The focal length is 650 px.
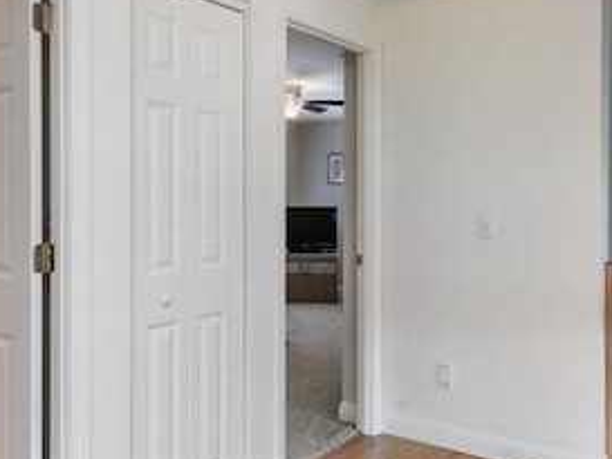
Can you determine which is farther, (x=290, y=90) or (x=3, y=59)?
(x=290, y=90)

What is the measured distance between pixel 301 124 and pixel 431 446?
582cm

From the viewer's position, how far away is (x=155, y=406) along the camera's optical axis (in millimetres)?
2340

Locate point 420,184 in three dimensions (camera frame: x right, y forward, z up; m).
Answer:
(0.60, 3.38, 0.24)

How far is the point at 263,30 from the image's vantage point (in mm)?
2702

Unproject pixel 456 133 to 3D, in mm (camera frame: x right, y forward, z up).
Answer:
(760, 3235, 489)

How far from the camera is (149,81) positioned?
2.24 meters

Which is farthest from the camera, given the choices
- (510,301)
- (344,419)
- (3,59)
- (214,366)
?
(344,419)

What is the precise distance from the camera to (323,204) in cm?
850

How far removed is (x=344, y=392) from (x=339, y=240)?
4287mm

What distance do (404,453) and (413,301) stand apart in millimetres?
754

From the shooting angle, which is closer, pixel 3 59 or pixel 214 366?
pixel 3 59

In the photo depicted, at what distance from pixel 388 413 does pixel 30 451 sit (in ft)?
6.55

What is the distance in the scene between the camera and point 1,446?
6.97 ft

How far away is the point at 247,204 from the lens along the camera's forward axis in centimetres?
267

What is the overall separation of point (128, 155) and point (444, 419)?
213cm

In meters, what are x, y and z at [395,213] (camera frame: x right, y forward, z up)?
(0.48, 3.48, 0.09)

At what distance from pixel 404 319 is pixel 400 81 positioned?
126 centimetres

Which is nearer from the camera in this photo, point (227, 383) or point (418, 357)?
point (227, 383)

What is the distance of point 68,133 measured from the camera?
6.48 ft

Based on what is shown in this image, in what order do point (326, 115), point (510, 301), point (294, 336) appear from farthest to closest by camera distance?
point (326, 115) > point (294, 336) > point (510, 301)

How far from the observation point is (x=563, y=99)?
289 centimetres

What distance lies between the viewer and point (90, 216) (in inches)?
80.3
